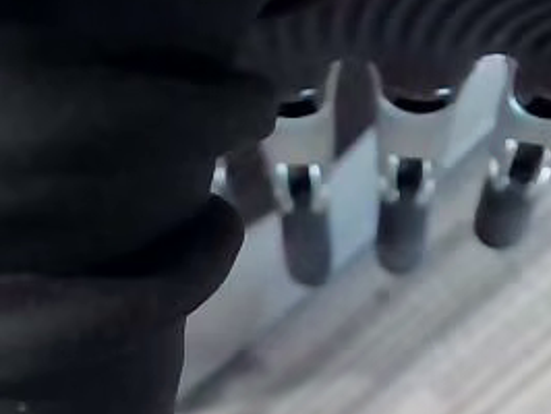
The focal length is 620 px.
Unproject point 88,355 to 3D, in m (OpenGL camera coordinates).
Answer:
(-0.017, -0.014, -0.060)

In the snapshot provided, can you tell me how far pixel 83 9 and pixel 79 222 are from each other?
0.02 meters

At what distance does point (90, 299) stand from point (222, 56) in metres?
0.02

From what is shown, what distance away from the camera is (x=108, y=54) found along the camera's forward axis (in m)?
0.05

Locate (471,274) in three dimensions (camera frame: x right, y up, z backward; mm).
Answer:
(188, -62, -583)

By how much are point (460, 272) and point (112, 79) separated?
0.57 m

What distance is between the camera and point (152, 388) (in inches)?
2.69

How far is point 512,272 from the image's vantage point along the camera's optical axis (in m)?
0.57

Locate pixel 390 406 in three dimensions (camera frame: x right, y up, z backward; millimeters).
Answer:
(108, -189, -567)

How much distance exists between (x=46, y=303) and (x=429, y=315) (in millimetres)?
560

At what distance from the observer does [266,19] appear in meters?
0.07

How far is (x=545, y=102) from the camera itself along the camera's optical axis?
111 millimetres

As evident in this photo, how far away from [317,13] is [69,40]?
32 millimetres

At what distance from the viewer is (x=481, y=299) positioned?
57.0 centimetres

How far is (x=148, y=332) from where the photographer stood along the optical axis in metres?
0.06

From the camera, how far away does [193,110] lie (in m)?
0.06

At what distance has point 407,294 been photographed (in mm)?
600
